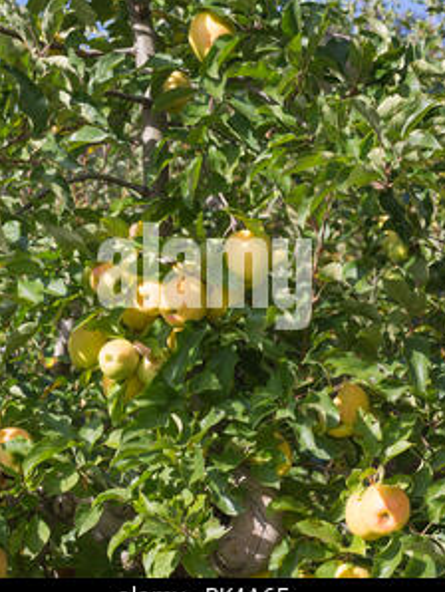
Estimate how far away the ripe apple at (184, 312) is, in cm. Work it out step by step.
Edges: (164, 319), (204, 286)
Actual size ≈ 9.5 cm
Size in pixels = √((204 − 164)² + (319 − 286)²) = 52 px
Focal length ≈ 800 px
Distance = focal length × actual size / size in pixels = 800 × 9.5 / 52 = 146.2 cm
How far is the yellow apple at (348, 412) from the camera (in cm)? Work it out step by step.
Edges: (350, 381), (344, 437)
Actual size ≈ 11.2 cm
Size in pixels = √((350 − 344)² + (437 − 381)²) = 56 px
Distance = focal length × actual size / size in pixels = 800 × 11.2 / 56 = 160.0 cm
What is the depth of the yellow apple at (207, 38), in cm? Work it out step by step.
Edges: (193, 53), (226, 22)
Actual size ≈ 9.1 cm
Size in pixels = √((226 − 193)² + (53 − 22)²) = 45 px
Distance = focal length × actual size / size in pixels = 800 × 9.1 / 45 = 161.8 cm
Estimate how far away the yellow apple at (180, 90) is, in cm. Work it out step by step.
Edges: (176, 70), (176, 113)
Actual size ≈ 9.4 cm
Size in pixels = 113 − 70 = 43 px
Distance = focal length × actual size / size in pixels = 800 × 9.4 / 43 = 174.9 cm
